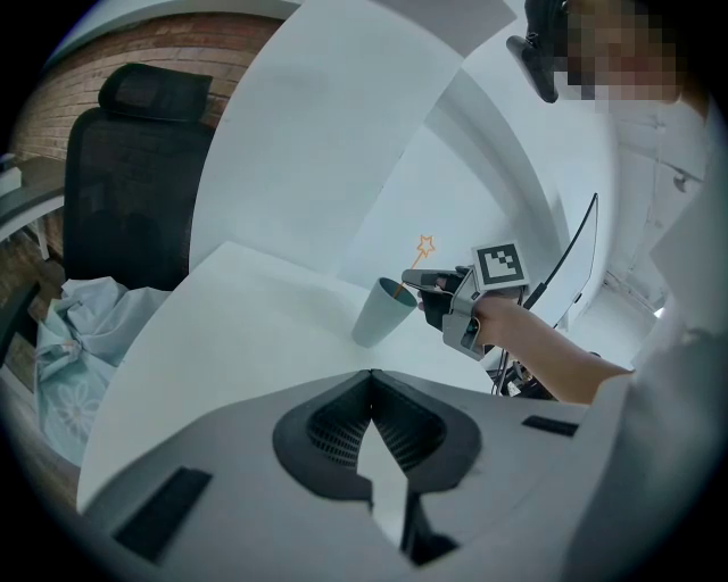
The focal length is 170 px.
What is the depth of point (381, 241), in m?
0.632
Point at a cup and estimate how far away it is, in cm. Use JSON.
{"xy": [381, 313], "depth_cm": 26.5}
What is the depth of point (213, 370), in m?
0.142
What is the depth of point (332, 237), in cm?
40.7
